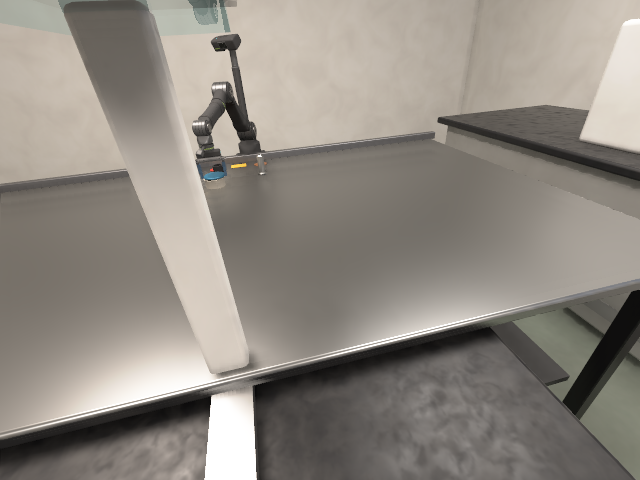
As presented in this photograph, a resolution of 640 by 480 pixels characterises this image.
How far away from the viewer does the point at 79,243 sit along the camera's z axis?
3.601 feet

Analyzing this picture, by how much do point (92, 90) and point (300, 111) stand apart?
7.190ft

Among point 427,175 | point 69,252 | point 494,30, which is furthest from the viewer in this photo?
point 494,30

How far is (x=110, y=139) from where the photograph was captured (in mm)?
3335

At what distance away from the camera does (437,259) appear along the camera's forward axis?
2.876 ft

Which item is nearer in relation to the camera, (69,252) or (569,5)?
(69,252)

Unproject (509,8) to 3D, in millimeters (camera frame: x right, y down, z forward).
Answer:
(1998, -2441, 3139)

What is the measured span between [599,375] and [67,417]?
1.599 meters

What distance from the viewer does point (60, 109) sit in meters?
3.100

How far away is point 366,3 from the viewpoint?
3.255 meters

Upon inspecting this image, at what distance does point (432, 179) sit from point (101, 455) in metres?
1.454

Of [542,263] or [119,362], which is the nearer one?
[119,362]

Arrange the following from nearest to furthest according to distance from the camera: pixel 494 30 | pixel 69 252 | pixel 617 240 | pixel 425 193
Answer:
pixel 617 240 < pixel 69 252 < pixel 425 193 < pixel 494 30

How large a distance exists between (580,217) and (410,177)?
26.40 inches

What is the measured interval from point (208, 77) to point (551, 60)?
3.436 meters

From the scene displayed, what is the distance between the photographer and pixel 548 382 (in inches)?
47.16

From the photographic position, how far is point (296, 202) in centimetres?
129.3

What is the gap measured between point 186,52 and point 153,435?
11.853 ft

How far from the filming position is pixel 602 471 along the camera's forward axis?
472 millimetres

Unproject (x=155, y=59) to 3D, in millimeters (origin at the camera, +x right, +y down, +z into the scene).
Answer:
(-183, -201, 331)

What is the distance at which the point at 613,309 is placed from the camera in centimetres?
152.5

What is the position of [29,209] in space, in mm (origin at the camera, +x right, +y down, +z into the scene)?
(-1383, -145, 1417)

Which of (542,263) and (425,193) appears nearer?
(542,263)
